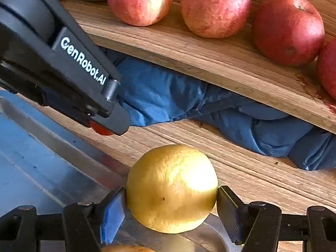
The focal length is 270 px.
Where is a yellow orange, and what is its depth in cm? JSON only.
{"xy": [172, 189], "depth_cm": 12.3}
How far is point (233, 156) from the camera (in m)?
0.242
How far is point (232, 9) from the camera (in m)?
0.207
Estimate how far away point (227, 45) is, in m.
0.240
